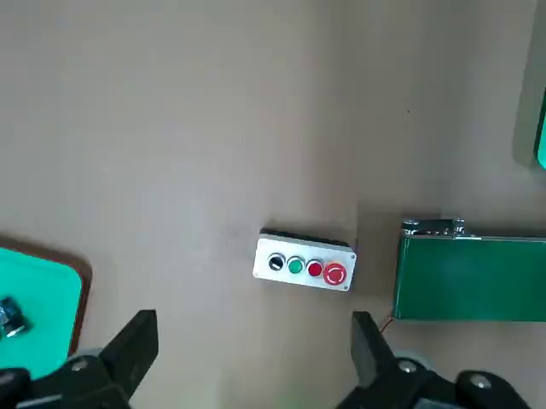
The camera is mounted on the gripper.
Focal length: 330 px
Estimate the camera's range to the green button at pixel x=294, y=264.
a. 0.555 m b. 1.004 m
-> a. 0.555 m
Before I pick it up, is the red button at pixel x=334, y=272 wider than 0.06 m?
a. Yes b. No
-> b. No
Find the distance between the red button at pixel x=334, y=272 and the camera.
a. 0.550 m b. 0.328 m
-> a. 0.550 m
